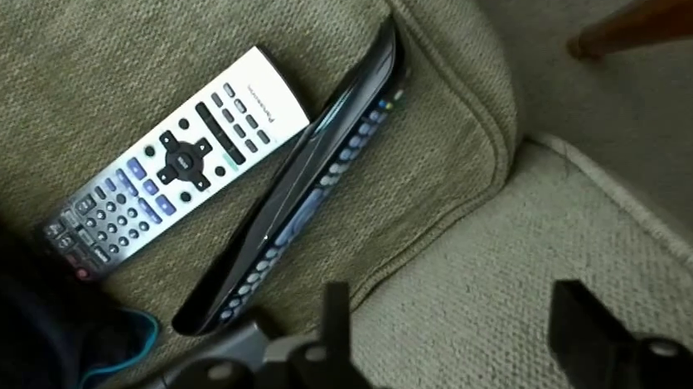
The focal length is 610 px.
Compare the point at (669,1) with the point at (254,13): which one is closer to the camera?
That would be the point at (254,13).

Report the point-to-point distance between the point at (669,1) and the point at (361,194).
They're about 25.8 centimeters apart.

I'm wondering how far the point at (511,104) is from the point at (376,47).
They're about 9.1 centimeters apart.

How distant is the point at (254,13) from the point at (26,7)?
roughly 13.5 centimeters

